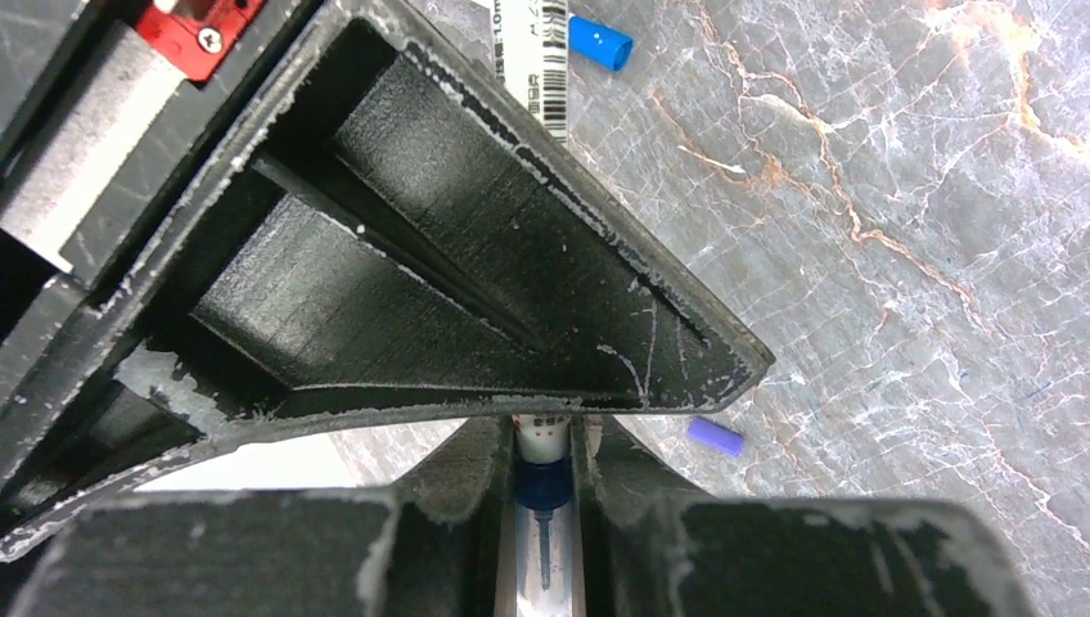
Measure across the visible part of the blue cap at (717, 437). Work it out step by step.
Real size ≈ 3.1 cm
Edges: (691, 425), (742, 448)
Apparent size = √((742 - 691)² + (448 - 425)²) = 56 px
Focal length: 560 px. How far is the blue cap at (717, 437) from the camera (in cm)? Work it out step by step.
Depth = focal length · real size / apparent size = 560 · 3.1 / 56 = 31.0 cm
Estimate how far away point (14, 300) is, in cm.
7.5
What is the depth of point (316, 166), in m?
0.07
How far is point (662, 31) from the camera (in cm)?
25.1
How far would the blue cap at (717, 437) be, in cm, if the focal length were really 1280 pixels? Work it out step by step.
Depth = focal length · real size / apparent size = 1280 · 3.1 / 56 = 70.9 cm
